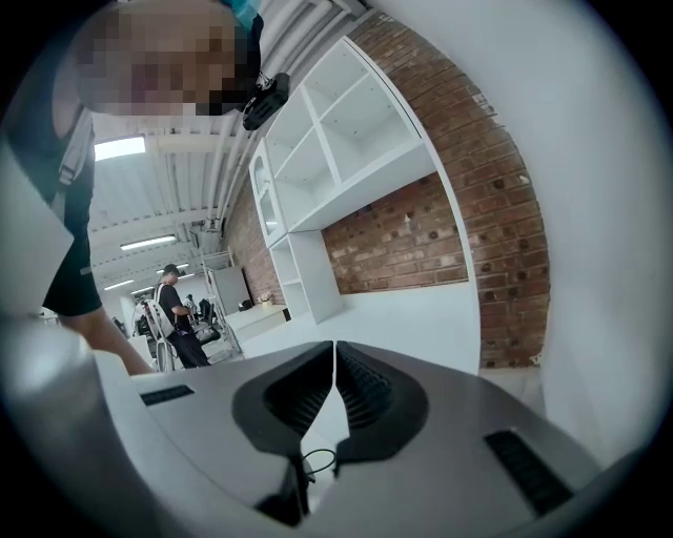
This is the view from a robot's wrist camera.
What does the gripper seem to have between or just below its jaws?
A thin dark loop, possibly a cord
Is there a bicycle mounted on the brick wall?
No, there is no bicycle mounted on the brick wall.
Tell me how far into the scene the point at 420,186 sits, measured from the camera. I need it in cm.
59.7 cm
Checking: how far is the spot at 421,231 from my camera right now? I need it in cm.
64.9 cm
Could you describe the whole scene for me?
This is a fisheye view of a bright indoor room with a white shelving unit standing against a brick wall. A person with a blurred face leans in close at the upper left, and someone in dark clothes and a cap stands farther back. Dark gripper jaws and a grey casing fill the lower part of the view.
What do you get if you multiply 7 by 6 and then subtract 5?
Multiplying 7 by 6 gives 42, and subtracting 5 leaves 37.
